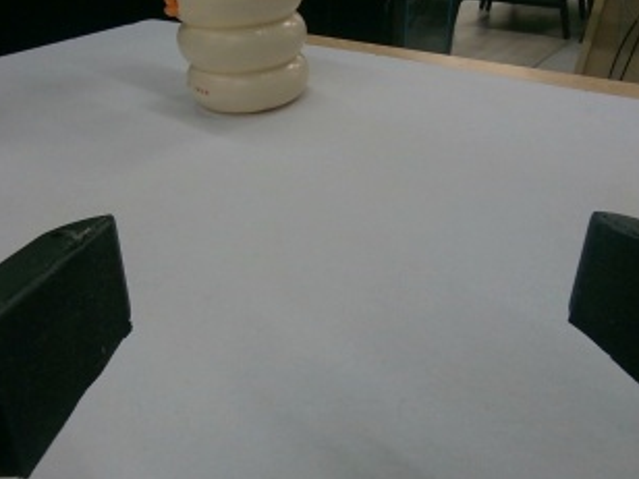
So how far away from us is point x=295, y=54 in this picture? 35.5 cm.
Give me the direct distance from point x=320, y=100 to point x=295, y=54. 4.4 cm.
When you look at this picture and think about how far things are from the camera, which would you say is nearer, point x=5, y=123 or point x=252, y=177? Point x=252, y=177.
Give the depth of point x=320, y=100 relative to the camera. 38.2 cm.
In three-dimensional space, how far apart are point x=198, y=115 and point x=5, y=25? 62.0 cm.
How far back from the lens is point x=198, y=115? 37.1 cm.
